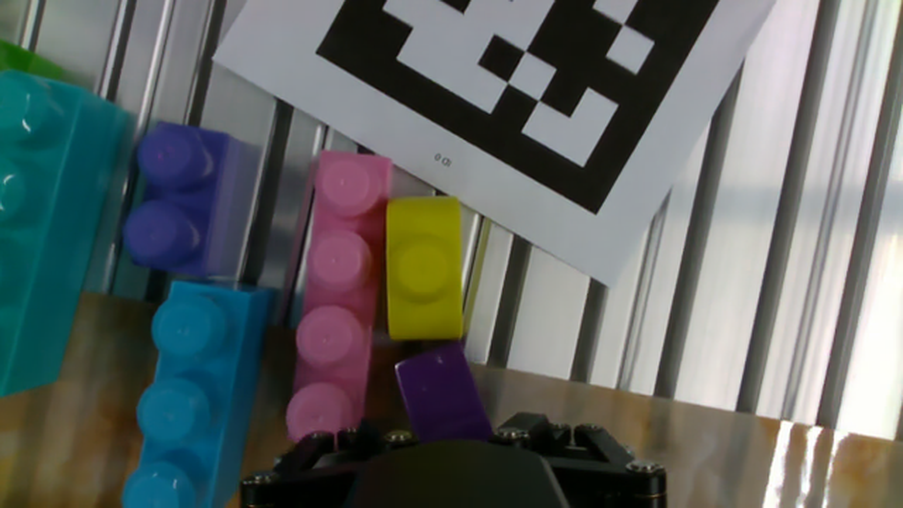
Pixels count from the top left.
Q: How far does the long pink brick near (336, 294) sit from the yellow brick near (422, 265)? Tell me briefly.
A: Best guess: 4.4cm.
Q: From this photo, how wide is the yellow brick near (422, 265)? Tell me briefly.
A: It's about 3.0cm across.
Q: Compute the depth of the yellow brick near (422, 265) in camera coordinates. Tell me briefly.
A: Estimated at 24.4cm.
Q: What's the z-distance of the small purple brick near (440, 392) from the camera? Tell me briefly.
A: 26.5cm.
